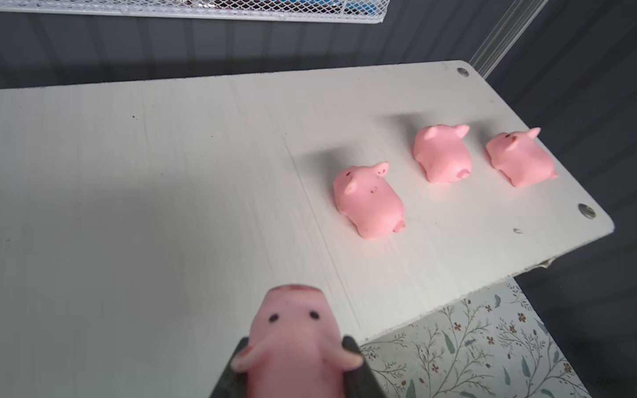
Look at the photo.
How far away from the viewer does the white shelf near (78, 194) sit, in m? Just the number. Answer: 0.153
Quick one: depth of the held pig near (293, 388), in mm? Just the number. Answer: 78
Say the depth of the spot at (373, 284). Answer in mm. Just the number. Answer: 174
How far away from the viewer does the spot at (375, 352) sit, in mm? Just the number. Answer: 503
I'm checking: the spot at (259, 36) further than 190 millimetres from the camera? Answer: yes
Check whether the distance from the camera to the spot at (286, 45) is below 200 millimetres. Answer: no
